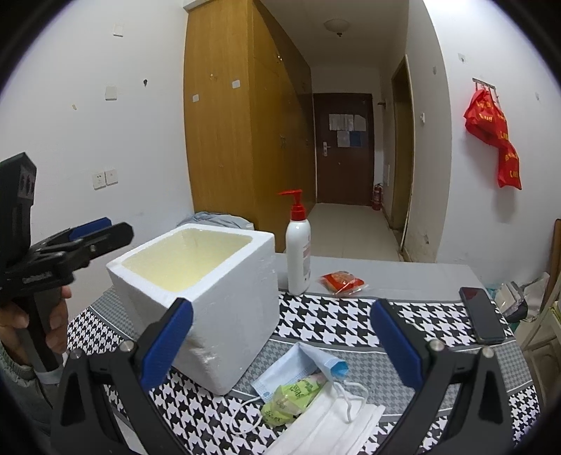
**Question:** How far is pixel (x=423, y=256) from where the picture was taken?
(A) 13.9m (B) 3.0m (C) 1.4m (D) 6.4m
**Answer:** (C)

**Question:** Estimate the camera's range to pixel (x=394, y=295).
(A) 0.4m (B) 0.7m
**Answer:** (A)

**Question:** Of pixel (x=293, y=256) and pixel (x=229, y=95), which sits deeper in the scene?
(A) pixel (x=229, y=95) (B) pixel (x=293, y=256)
**Answer:** (A)

**Question:** What is the distance between the camera and pixel (x=342, y=78)?
(A) 6.2m (B) 2.9m (C) 13.3m
**Answer:** (B)

**Question:** How far into the scene is pixel (x=345, y=63), counting from the camera?
(A) 2.6m (B) 1.3m
**Answer:** (A)

**Question:** Give the depth of pixel (x=309, y=205) relative to the camera.
(A) 3.4m (B) 14.1m (C) 6.9m (D) 28.8m
**Answer:** (A)

